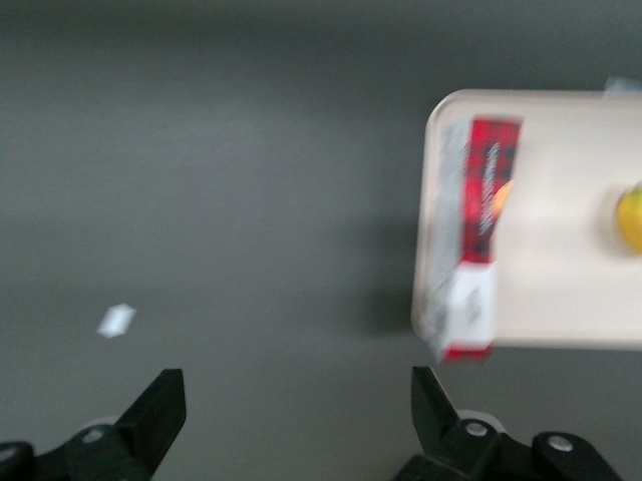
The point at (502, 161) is 101 mm above the table.
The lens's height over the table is 422 mm.
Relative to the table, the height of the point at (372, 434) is 0 mm.
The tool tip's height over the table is 272 mm.
